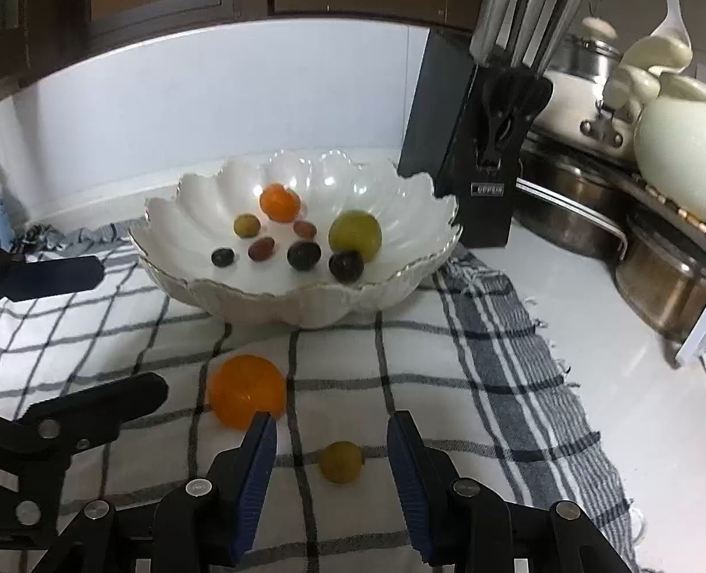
Input: Check whether the distance from the camera to the small yellow-green fruit near [341, 462] exceeds 3 in. Reply YES or NO.
Output: YES
Input: Check whether the distance from the camera to the checked cloth near [470, 389] exceeds 17 in. Reply YES or NO.
Output: NO
Input: Check whether the distance from the camera to the white scalloped bowl near [188, 199] exceeds 5.5 in. Reply YES or NO.
Output: YES
Input: Check whether the distance from the camera to point [125, 353] exceeds 5 in. Reply YES or NO.
Output: YES
Input: Check whether the distance from the camera to the black knife block near [465, 159] exceeds 30 in. Reply YES or NO.
Output: NO
Input: Check whether the distance from the camera to point [305, 183] exceeds 10 in. Reply YES or NO.
Output: YES
